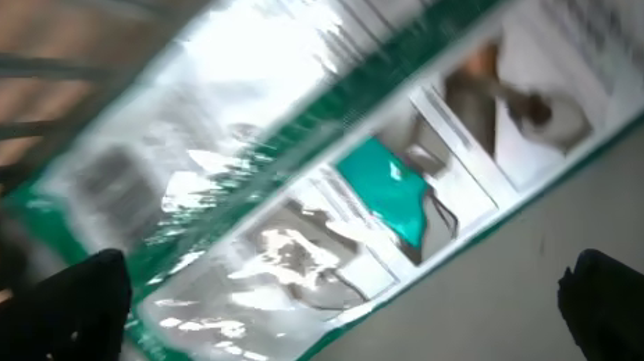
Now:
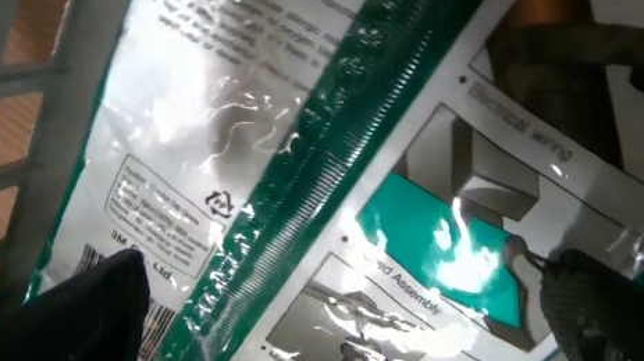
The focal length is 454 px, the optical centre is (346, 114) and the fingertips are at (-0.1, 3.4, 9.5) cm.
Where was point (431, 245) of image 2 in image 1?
[379, 185]
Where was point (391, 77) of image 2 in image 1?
[385, 80]
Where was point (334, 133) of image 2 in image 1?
[342, 106]
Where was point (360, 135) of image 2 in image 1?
[357, 110]
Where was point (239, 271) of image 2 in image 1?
[243, 182]
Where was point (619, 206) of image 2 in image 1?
[487, 180]
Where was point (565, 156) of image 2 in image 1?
[468, 146]
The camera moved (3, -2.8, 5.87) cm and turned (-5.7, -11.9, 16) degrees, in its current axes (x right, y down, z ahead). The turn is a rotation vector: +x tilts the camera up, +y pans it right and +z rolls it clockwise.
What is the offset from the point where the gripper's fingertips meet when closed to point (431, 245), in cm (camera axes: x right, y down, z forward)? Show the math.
In image 1: (379, 185)
Lens distortion: small
With the camera's turn undone = (379, 185) rotated by (5.7, 11.9, -16) degrees = (488, 116)
Parallax in y = 116 − 245 = -129 px
Pixels from centre = 116 − 114 = 2 px
Depth = (focal length × move down − pixels from centre × move ahead) / parallax = (454 × (-2.8) − 2 × 5.87) / (-129) = (-1271.2 − 11.74) / (-129) = -1282.94 / (-129) = 9.9 cm
Right of the camera = (x − centre x) × depth / focal length = (431 − 346) × 9.9 / 454 = 1.9 cm
Down from the camera = (y − centre y) × depth / focal length = (245 − 114) × 9.9 / 454 = 2.9 cm
From the fingertips = (right, down, depth) − fingertips = (1.9, 2.9, 9.9) − (-0.1, 3.4, 9.5) = (2.0, -0.5, 0.4) cm
If I closed now, would that point be between the fingertips? maybe
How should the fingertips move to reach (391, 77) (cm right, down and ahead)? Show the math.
In image 1: (385, 80)
Lens distortion: small
With the camera's turn undone = (385, 80) rotated by (5.7, 11.9, -16) degrees = (465, 9)
Parallax in x = 465 − 391 = 74 px
Pixels from centre = 465 − 346 = 119 px
Depth = (focal length × move right − pixels from centre × move ahead) / parallax = (454 × 3 − 119 × 5.87) / 74 = (1362 − 698.53) / 74 = 663.47 / 74 = 9.0 cm
Right of the camera = (x − centre x) × depth / focal length = (391 − 346) × 9.0 / 454 = 0.9 cm
Down from the camera = (y − centre y) × depth / focal length = (77 − 114) × 9.0 / 454 = -0.7 cm
From the fingertips = (right, down, depth) − fingertips = (0.9, -0.7, 9.0) − (-0.1, 3.4, 9.5) = (1.0, -4.1, -0.5) cm
If I closed now, would that point be between the fingertips? no
